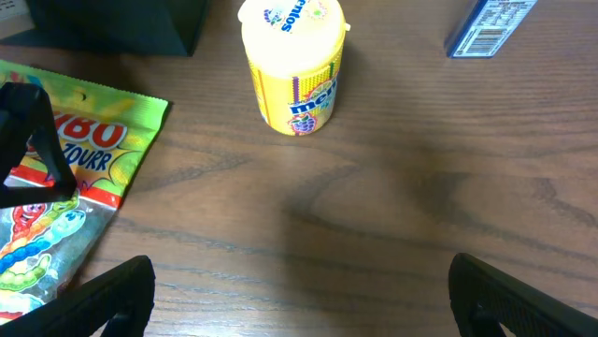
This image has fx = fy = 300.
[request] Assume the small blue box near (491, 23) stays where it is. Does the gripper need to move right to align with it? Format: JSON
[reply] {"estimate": true}
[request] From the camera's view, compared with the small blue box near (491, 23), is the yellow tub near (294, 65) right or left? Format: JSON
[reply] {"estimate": "left"}
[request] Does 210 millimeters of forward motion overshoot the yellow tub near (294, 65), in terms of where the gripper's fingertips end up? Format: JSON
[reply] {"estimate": true}
